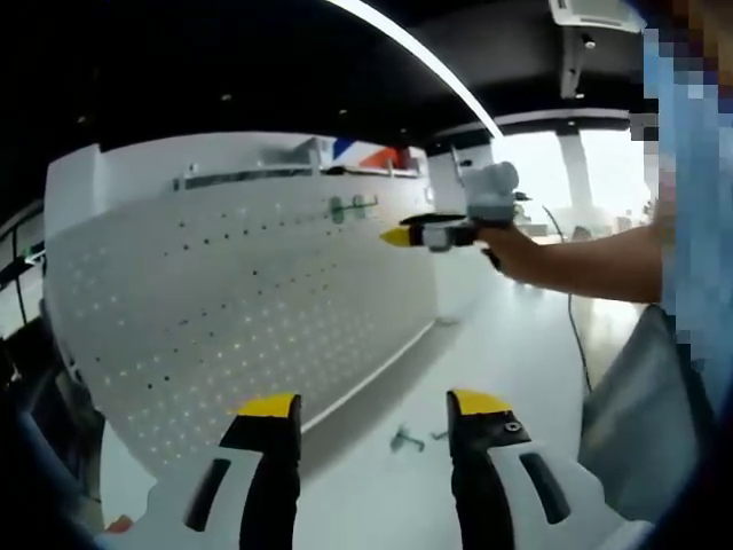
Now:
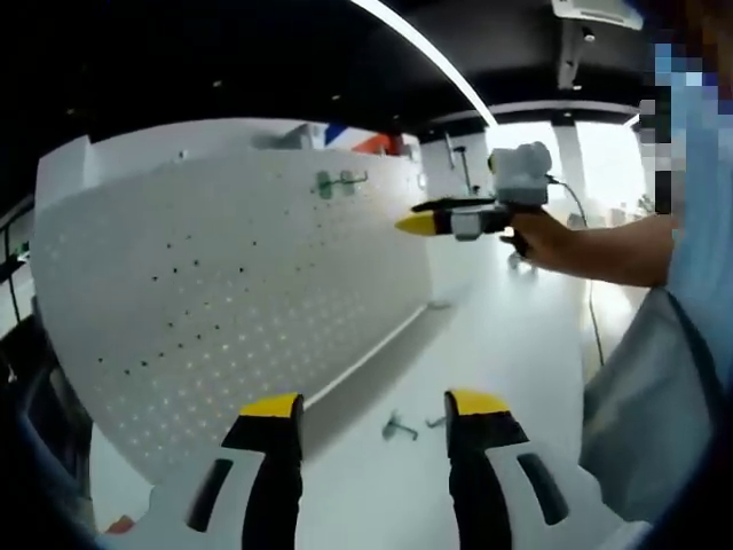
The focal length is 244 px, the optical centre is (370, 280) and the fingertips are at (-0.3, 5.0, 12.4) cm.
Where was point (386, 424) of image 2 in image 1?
[394, 436]
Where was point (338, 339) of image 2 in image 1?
[349, 356]
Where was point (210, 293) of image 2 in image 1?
[223, 308]
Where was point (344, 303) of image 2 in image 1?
[354, 323]
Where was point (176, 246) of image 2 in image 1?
[190, 264]
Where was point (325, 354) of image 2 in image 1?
[337, 369]
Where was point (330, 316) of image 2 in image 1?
[342, 335]
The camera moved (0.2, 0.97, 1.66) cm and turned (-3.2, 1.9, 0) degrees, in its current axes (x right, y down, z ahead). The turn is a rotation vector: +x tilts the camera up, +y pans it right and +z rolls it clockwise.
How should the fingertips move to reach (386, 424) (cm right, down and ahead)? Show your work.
In image 1: (394, 436)
Lens distortion: too large to triangulate
Depth by eye ~ 28.4 cm
Right of the camera ~ 2.1 cm
Down from the camera ~ 19.1 cm
From the fingertips = (right, down, depth) - fingertips = (2.1, 19.1, 28.4) - (-0.3, 5.0, 12.4) = (2.4, 14.1, 16.0) cm
Would the fingertips close on that exact spot? no
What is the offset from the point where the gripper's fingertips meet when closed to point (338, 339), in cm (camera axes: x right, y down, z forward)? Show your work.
In image 1: (349, 356)
Lens distortion: small
With the camera's turn undone = (349, 356) rotated by (3.2, -1.9, 0) degrees = (341, 342)
Shift in x = 341 - 338 = 3 px, too small to triangulate
Depth by eye ~ 38.4 cm
Right of the camera ~ -5.2 cm
Down from the camera ~ 9.5 cm
From the fingertips = (right, down, depth) - fingertips = (-5.2, 9.5, 38.4) - (-0.3, 5.0, 12.4) = (-4.9, 4.5, 26.0) cm
Would the fingertips close on that exact spot? no
